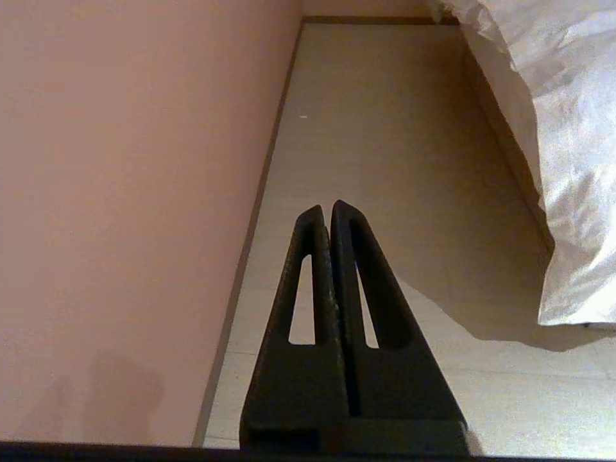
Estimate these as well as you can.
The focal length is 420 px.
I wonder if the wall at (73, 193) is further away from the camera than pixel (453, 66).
No.
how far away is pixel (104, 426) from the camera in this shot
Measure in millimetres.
475 millimetres.
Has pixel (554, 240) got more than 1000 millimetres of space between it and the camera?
No.
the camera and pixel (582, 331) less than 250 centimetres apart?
Yes.
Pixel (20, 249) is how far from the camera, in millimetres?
328 millimetres.
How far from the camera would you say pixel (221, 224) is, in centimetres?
93.3 centimetres.
